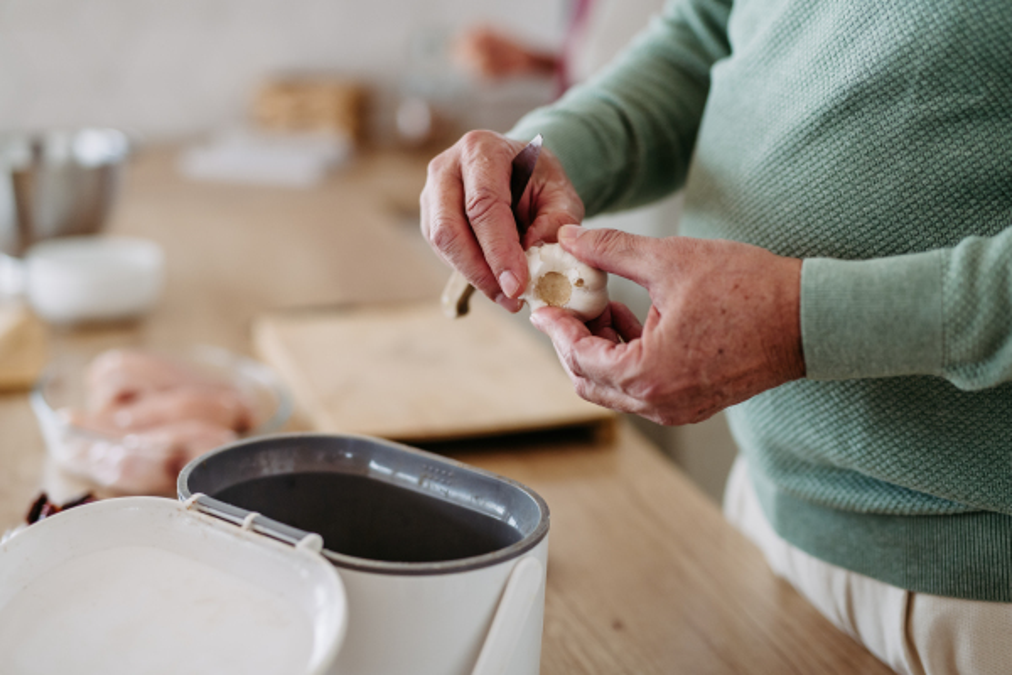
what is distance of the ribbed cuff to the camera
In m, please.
0.8 metres

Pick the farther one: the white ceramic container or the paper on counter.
the paper on counter

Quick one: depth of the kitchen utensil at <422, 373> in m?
1.3 metres

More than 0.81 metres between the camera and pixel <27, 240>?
yep

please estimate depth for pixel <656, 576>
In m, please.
1.0 metres

